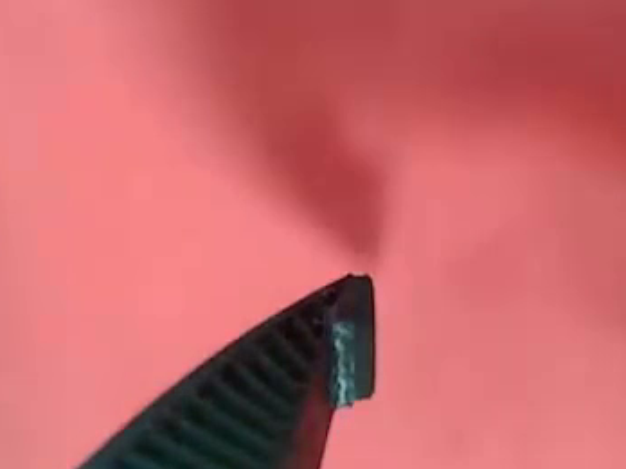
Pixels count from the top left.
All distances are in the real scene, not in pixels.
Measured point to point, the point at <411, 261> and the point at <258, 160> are 3.3 cm apart.
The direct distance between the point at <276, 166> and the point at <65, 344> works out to 5.9 cm.
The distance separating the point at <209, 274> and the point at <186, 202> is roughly 1.5 cm.
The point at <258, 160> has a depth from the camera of 14.5 cm.
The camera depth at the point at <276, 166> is 14.5 cm.
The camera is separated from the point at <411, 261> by 15.0 cm.
